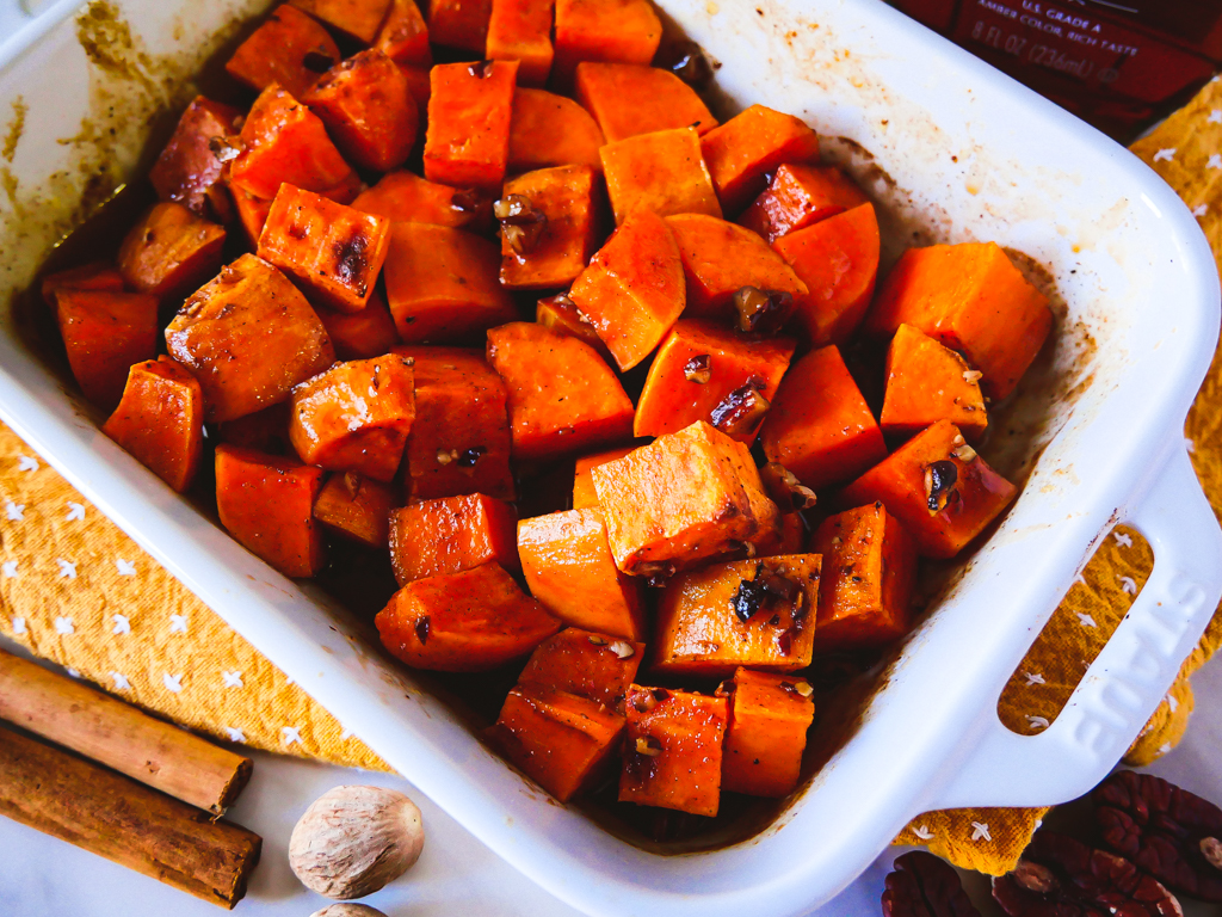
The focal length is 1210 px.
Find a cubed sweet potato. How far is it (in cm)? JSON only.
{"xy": [968, 308], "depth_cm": 21.5}
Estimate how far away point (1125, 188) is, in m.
0.205
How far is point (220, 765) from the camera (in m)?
0.236
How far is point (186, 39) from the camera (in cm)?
23.8
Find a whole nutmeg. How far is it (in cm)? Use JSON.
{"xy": [356, 841], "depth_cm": 22.1}
